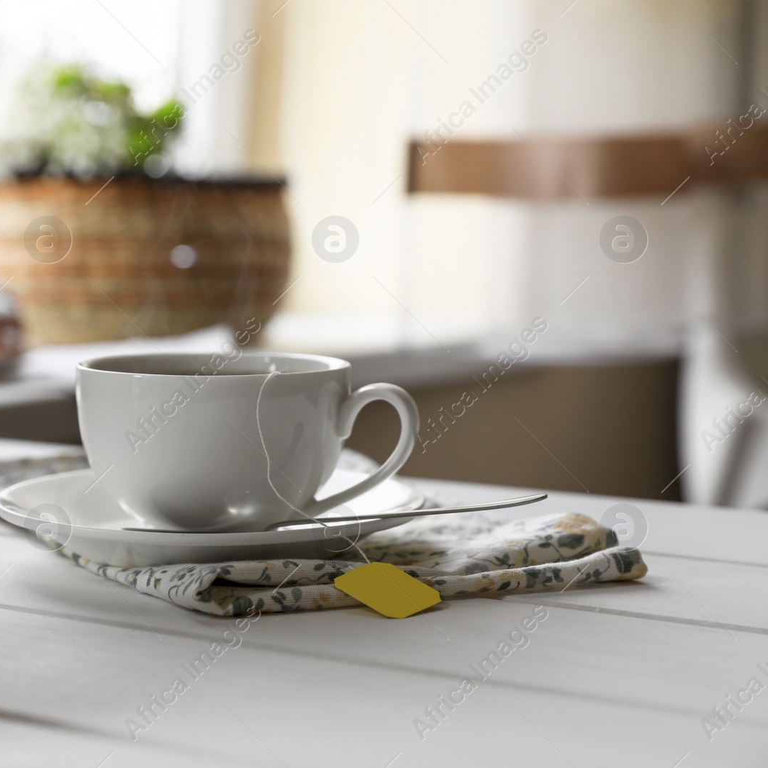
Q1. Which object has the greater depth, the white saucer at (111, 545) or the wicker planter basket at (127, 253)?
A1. The wicker planter basket

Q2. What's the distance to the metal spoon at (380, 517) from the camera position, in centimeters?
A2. 57.6 centimeters

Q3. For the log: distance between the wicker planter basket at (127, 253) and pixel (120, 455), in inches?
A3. 29.8 inches

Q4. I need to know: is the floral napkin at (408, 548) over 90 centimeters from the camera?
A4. No

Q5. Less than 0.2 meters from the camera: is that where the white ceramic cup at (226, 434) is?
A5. No

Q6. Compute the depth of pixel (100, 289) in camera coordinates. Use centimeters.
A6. 134.4 centimeters

